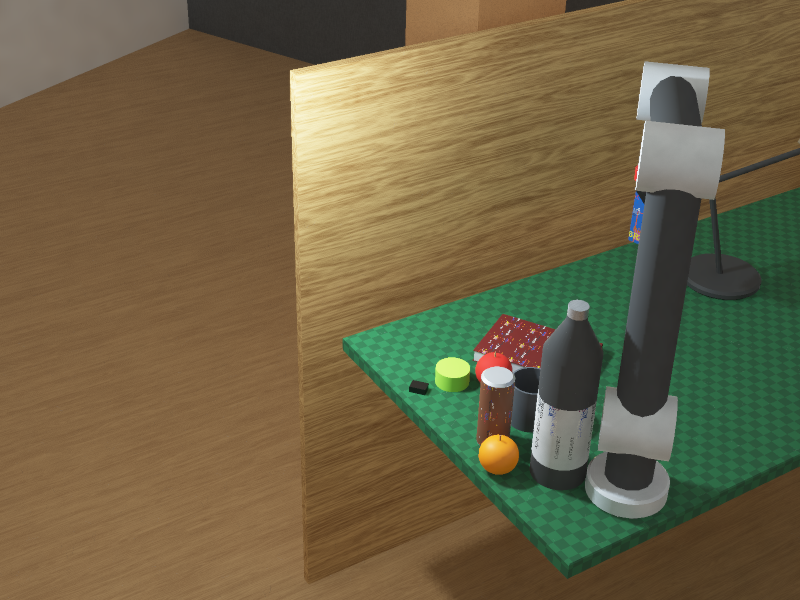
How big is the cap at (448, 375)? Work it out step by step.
Actual size ~ 5.8 cm
Edge pixels: (435, 375), (469, 375)
Size in pixels = 469 - 435 = 34 px
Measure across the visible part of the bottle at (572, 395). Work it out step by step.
Actual size ~ 8.4 cm
Edge pixels: (538, 390), (596, 399)
Size in pixels = sqrt((596 - 538)**2 + (399 - 390)**2) = 59 px
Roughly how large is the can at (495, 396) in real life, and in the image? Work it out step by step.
Actual size ~ 10.8 cm
Edge pixels: (493, 434), (498, 367)
Size in pixels = sqrt((498 - 493)**2 + (434 - 367)**2) = 67 px
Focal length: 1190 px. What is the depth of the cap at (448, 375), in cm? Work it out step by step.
Depth = focal length * actual size / size in pixels = 1190 * 5.8 / 34 = 203.0 cm
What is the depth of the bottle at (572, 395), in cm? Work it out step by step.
Depth = focal length * actual size / size in pixels = 1190 * 8.4 / 59 = 169.4 cm
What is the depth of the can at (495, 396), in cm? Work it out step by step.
Depth = focal length * actual size / size in pixels = 1190 * 10.8 / 67 = 191.8 cm
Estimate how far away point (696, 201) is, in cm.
158.6
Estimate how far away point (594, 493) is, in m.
1.787
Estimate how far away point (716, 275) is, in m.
2.326
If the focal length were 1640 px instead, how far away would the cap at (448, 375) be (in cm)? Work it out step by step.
Depth = focal length * actual size / size in pixels = 1640 * 5.8 / 34 = 279.8 cm
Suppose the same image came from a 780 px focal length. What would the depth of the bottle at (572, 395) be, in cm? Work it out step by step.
Depth = focal length * actual size / size in pixels = 780 * 8.4 / 59 = 111.1 cm
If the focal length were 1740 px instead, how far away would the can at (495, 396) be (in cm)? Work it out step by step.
Depth = focal length * actual size / size in pixels = 1740 * 10.8 / 67 = 280.5 cm
